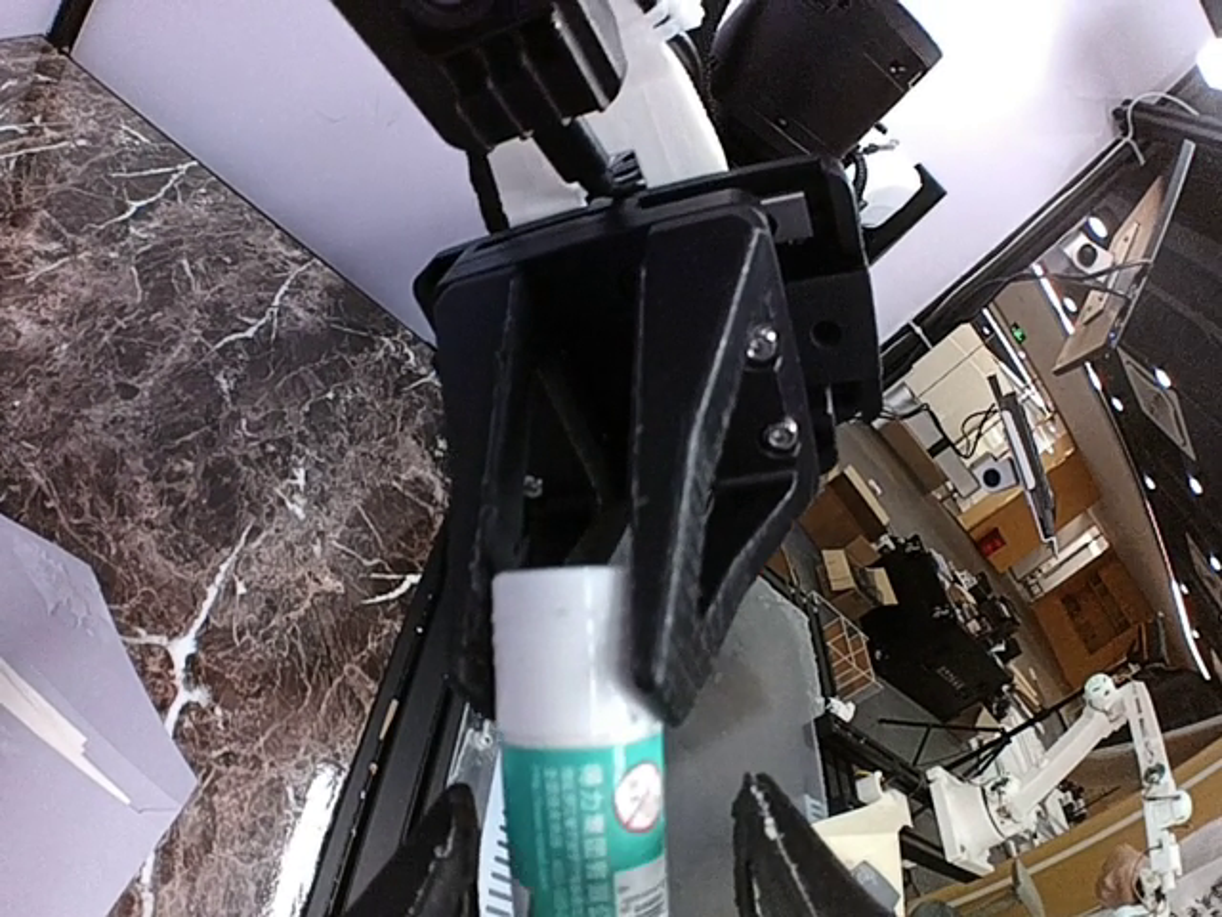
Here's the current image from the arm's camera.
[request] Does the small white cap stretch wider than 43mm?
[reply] no
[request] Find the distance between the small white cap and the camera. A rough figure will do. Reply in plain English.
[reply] In camera coordinates, the small white cap has a depth of 79mm.
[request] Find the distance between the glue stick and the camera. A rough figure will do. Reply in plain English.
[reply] From the viewpoint of this photo, the glue stick is 76mm away.
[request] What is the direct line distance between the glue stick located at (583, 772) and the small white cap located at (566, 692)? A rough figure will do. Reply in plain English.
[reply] As the crow flies, the glue stick located at (583, 772) to the small white cap located at (566, 692) is 11mm.
